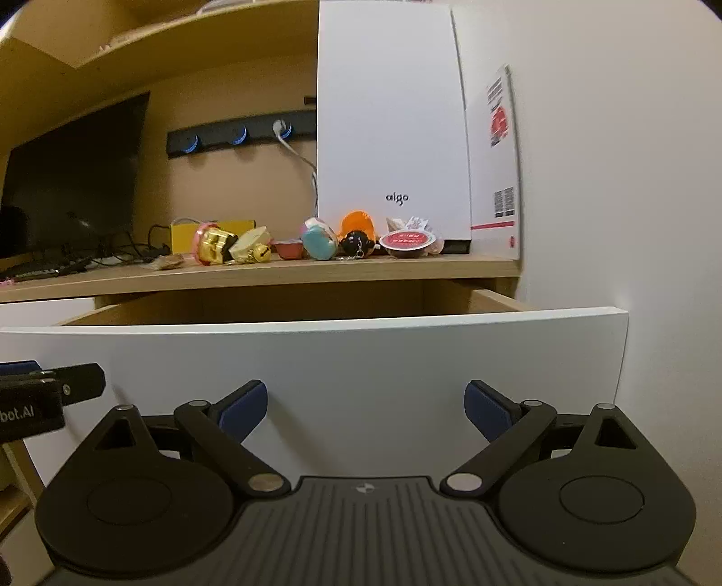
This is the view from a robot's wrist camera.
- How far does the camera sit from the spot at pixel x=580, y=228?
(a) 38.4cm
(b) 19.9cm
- b
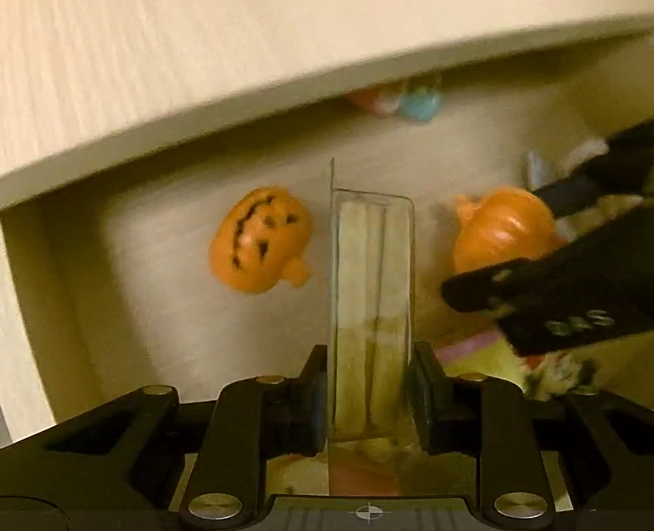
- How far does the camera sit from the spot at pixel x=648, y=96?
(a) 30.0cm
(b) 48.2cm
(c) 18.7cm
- a
